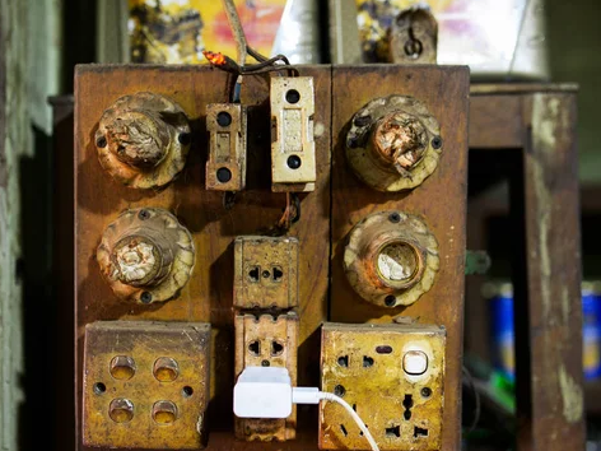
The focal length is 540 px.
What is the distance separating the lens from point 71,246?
86 cm

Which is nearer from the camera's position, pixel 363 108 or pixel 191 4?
pixel 363 108

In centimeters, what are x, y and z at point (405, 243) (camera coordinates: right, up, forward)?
(13, -2, 67)

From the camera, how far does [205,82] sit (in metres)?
0.72

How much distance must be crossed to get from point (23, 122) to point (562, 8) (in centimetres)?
142

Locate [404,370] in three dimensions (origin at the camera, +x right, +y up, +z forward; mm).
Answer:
(124, -173, 640)

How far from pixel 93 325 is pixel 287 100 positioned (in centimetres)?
36

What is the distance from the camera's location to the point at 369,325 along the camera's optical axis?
68 centimetres

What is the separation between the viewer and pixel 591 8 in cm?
152

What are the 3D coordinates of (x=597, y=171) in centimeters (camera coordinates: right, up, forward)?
(85, 15, 154)

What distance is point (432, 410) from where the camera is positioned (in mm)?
637

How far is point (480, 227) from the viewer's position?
1436mm

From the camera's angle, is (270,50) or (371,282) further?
(270,50)

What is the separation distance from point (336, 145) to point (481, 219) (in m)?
0.85

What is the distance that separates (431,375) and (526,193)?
0.38 meters

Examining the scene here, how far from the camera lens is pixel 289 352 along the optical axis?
0.66 m

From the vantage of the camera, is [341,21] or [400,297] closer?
[400,297]

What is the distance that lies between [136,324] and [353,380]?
0.92 feet

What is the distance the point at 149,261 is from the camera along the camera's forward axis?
650mm

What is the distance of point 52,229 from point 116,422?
40 cm

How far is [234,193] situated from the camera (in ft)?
2.35
